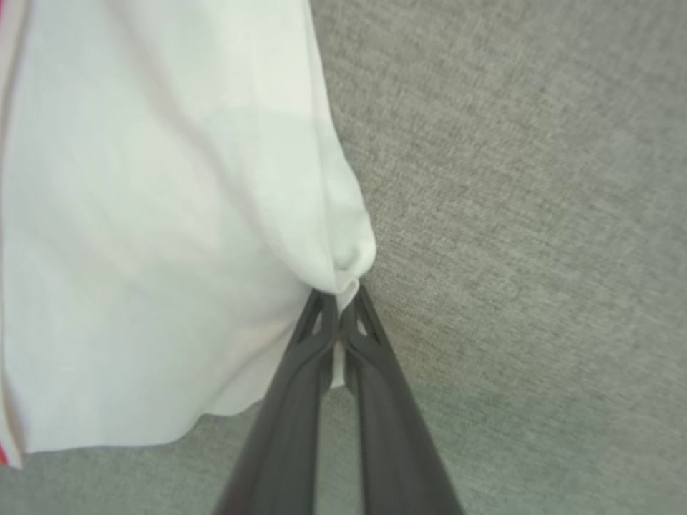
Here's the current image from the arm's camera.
Question: How far away from the viewer does the surface at [444, 305] sit?
Answer: 3.6 inches

Question: what is distance of the surface at [304, 295] to the camera
Answer: 3.5 inches

Question: camera to the surface at [486, 106] distance pls
Answer: 3.1 inches

Question: Estimate how far from the lens the surface at [589, 467] is.
Answer: 4.1 inches

Question: What depth does the camera see the surface at [82, 483] at?
Answer: 4.3 inches

Question: From where this photo was taken, how far away is the surface at [650, 378]?
Answer: 3.8 inches

Question: Depth to the surface at [275, 164], please.
Answer: 3.1 inches

